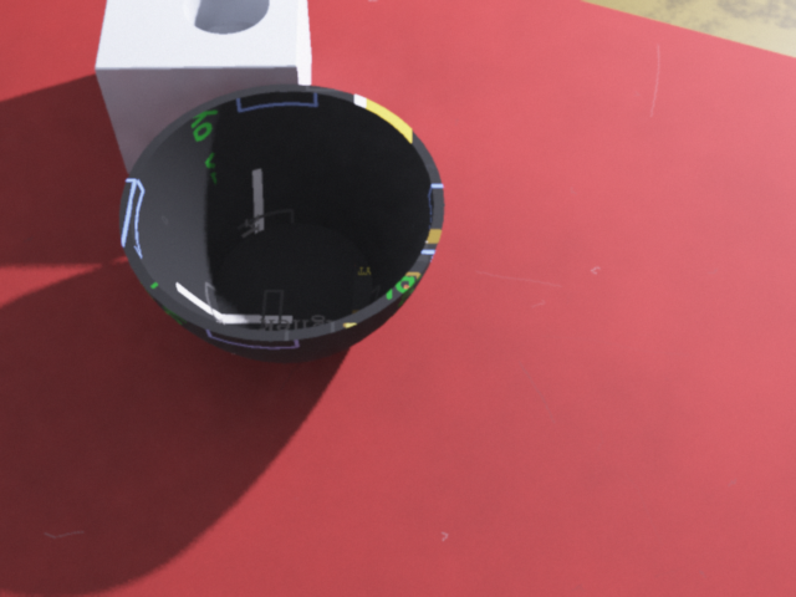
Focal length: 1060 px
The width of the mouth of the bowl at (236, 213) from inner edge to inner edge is 8.6 cm.
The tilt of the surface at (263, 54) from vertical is 90°.
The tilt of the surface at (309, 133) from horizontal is 70°.
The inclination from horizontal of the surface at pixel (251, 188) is 62°.
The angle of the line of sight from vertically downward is 33°.
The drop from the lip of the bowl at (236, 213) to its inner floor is 4.3 cm.
